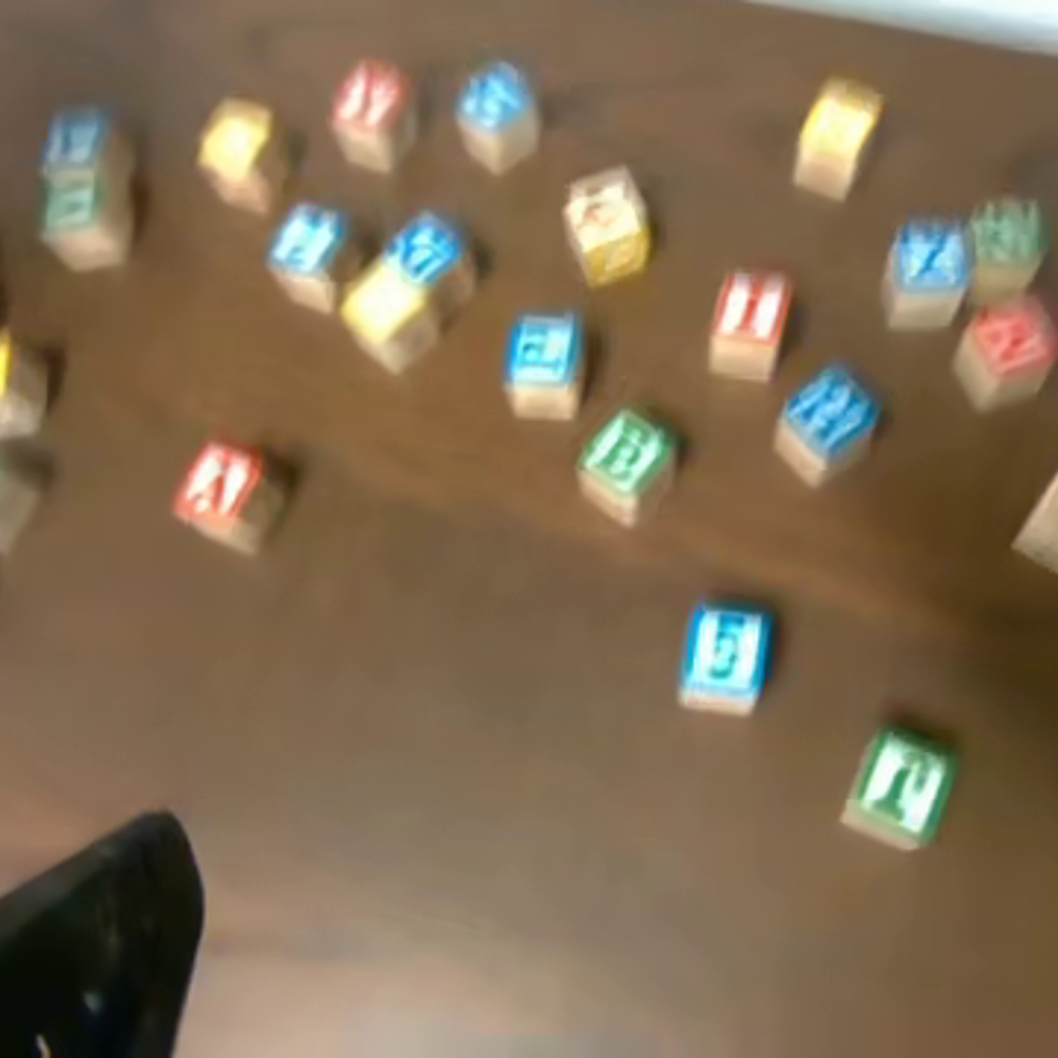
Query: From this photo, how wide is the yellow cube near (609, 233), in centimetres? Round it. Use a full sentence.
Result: The yellow cube near (609, 233) measures 4 cm across.
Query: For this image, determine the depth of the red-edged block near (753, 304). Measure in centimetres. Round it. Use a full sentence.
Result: From the viewpoint of this photo, the red-edged block near (753, 304) is 43 cm away.
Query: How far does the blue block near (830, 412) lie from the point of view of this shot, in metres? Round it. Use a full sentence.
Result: Measured from the camera, the blue block near (830, 412) is 0.40 m away.
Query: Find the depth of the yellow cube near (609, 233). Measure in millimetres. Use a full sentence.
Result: From the lens, the yellow cube near (609, 233) is about 448 mm away.
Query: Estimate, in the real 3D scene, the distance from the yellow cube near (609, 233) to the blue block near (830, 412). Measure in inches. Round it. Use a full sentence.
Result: The blue block near (830, 412) lies at a distance from the yellow cube near (609, 233) of about 5 in.
